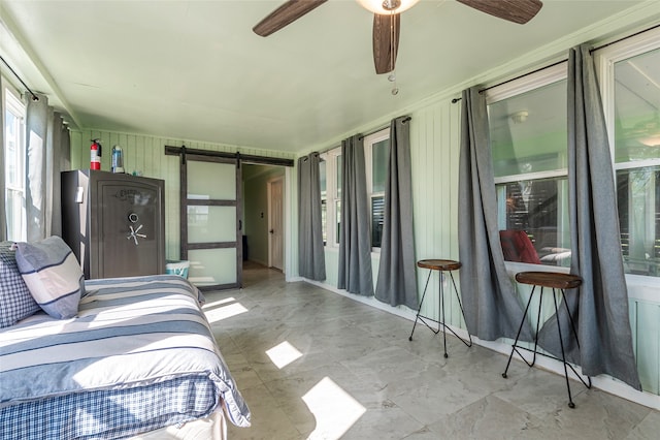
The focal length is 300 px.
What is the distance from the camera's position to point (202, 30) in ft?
6.85

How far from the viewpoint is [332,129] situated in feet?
14.7

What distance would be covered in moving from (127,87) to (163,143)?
1915 millimetres

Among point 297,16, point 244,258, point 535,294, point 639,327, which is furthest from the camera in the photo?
point 244,258

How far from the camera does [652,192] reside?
1.95 m

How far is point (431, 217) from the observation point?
130 inches

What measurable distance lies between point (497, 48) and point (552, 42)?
0.38 metres

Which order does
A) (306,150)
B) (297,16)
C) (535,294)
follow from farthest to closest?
(306,150) → (535,294) → (297,16)

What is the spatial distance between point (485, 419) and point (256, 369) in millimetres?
1618

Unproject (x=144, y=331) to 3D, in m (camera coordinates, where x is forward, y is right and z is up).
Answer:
(1.30, -0.79, -0.47)

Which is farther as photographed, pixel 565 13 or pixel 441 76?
pixel 441 76

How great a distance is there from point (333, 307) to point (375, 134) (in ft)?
7.92

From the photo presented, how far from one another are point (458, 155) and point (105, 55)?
3180 mm

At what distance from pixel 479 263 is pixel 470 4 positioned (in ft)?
6.36

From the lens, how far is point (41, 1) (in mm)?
1806

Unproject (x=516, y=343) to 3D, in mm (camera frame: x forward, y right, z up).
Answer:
(2480, 1521, -1007)

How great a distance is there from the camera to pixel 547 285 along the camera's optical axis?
6.50 ft

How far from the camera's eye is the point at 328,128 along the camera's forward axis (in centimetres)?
442

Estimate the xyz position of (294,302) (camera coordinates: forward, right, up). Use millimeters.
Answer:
(4387, -514, -1185)

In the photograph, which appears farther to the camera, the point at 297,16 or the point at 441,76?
the point at 441,76

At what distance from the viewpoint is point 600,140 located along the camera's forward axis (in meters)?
1.98

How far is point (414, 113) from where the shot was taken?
3.49m

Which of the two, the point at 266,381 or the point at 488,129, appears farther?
the point at 488,129
